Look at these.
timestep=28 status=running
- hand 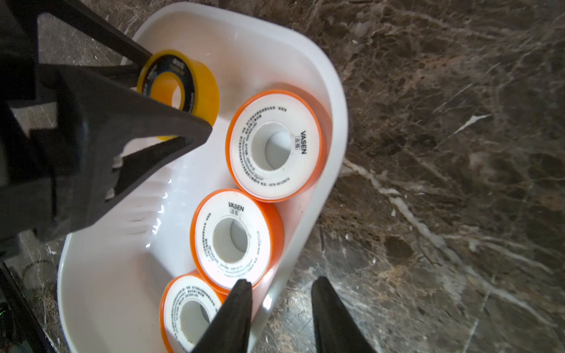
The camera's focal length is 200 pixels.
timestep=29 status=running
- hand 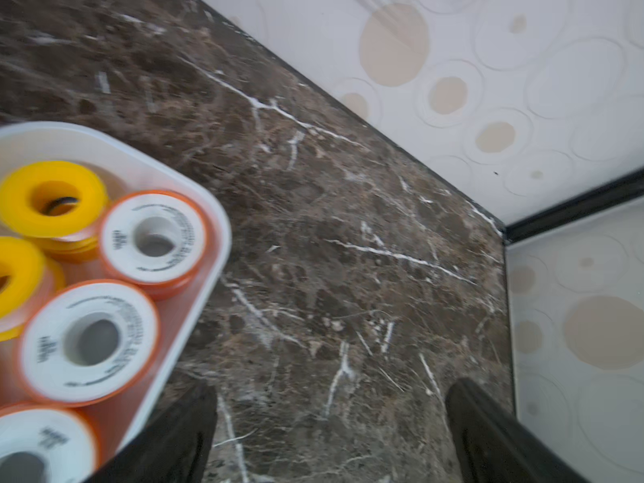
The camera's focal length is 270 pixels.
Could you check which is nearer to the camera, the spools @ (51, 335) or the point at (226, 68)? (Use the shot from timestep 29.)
That's the spools @ (51, 335).
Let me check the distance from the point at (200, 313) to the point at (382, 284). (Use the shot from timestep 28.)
Roughly 15.0 cm.
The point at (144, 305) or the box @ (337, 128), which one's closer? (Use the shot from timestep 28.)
Closer: the box @ (337, 128)
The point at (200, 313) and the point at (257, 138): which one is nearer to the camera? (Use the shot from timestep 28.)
The point at (257, 138) is nearer.
